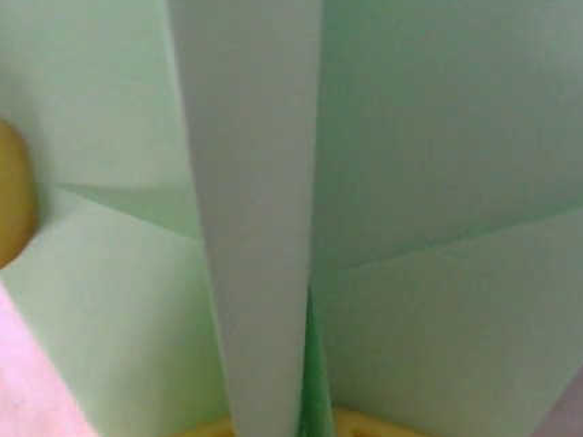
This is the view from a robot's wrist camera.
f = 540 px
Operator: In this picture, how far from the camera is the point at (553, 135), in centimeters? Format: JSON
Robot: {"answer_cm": 7.0}
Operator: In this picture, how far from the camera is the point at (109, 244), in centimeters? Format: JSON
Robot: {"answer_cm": 9.6}
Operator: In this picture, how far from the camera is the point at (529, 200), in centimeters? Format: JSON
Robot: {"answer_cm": 7.2}
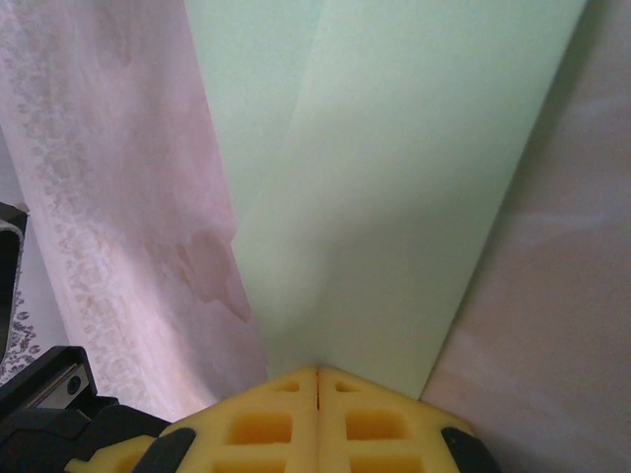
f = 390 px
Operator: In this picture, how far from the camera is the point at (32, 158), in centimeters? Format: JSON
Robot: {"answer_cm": 35.8}
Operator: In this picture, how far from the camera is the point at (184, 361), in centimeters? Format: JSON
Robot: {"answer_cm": 17.4}
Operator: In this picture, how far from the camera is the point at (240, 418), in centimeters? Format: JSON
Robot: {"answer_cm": 7.0}
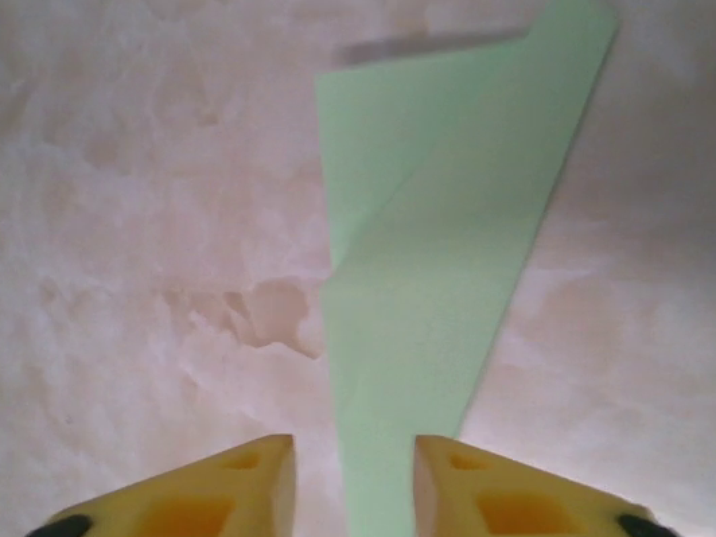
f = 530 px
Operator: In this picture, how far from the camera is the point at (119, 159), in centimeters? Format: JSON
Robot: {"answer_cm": 23.0}
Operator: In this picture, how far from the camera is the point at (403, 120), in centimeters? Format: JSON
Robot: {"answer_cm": 15.9}
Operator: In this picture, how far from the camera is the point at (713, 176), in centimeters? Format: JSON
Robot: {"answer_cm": 12.1}
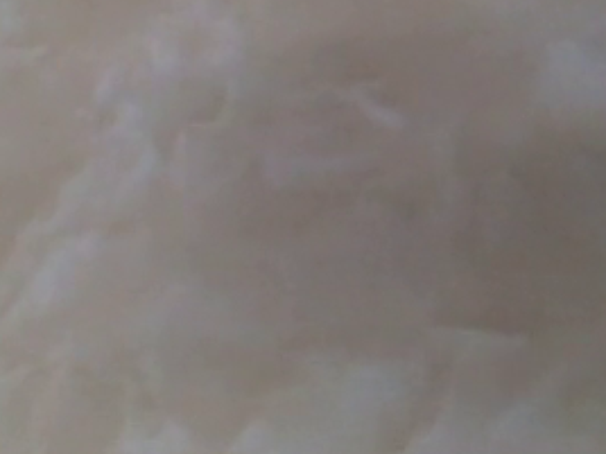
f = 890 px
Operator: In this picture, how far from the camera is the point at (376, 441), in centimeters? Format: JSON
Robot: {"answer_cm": 19.8}
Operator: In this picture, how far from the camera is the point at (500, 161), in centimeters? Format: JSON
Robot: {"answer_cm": 21.3}
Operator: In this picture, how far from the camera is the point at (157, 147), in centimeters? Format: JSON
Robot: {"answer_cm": 23.2}
